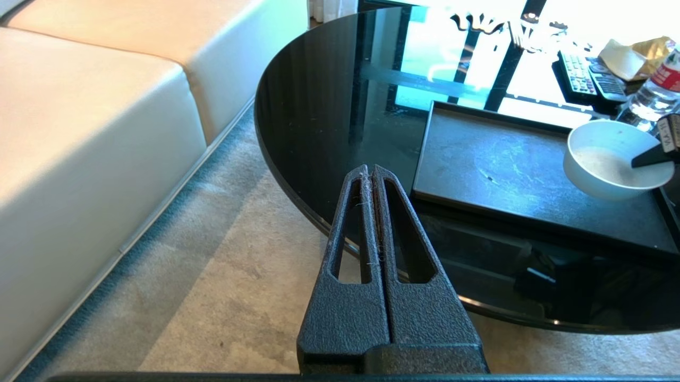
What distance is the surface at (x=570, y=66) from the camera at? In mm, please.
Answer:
760 millimeters
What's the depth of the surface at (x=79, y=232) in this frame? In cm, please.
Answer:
64.0 centimeters
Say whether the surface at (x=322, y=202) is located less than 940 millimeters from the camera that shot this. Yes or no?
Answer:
yes
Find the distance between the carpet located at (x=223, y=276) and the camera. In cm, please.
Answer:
88.5 centimeters
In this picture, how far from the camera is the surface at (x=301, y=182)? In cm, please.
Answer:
49.7 centimeters
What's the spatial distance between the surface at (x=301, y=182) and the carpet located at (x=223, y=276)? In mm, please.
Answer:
508 millimeters
